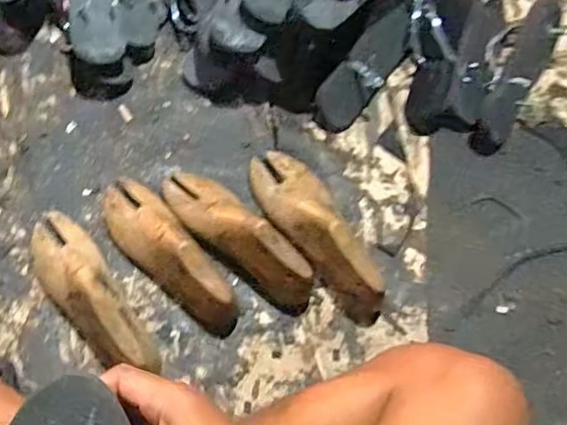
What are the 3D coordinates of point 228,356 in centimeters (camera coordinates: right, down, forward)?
(-6.9, 17.5, 66.5)

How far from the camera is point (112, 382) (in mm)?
338

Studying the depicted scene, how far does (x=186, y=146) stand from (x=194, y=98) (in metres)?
0.079

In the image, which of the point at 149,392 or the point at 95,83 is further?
the point at 95,83

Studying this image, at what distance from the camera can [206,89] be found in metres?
0.797

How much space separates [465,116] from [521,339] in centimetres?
28.8

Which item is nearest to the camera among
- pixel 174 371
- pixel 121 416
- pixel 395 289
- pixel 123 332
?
pixel 121 416

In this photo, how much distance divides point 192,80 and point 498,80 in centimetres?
40.0

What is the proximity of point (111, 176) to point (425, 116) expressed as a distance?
0.427m

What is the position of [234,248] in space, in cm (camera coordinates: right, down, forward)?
(-6.1, 4.3, 66.0)

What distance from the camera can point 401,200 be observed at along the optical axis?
0.777 meters

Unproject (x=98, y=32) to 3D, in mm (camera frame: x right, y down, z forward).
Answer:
(-247, -239, 721)

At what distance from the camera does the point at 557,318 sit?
29.04 inches

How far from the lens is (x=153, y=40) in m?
0.813

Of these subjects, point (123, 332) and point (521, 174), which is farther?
point (521, 174)

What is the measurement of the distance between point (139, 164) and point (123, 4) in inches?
8.70

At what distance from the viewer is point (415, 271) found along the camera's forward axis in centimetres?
74.5

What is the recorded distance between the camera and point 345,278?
679 millimetres

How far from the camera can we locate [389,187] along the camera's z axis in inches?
30.83

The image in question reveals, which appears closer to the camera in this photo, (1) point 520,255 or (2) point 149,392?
(2) point 149,392

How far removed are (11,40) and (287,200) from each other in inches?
18.48

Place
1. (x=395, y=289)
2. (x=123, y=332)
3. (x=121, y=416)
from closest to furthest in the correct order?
(x=121, y=416) → (x=123, y=332) → (x=395, y=289)

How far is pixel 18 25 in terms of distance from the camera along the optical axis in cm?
78.4
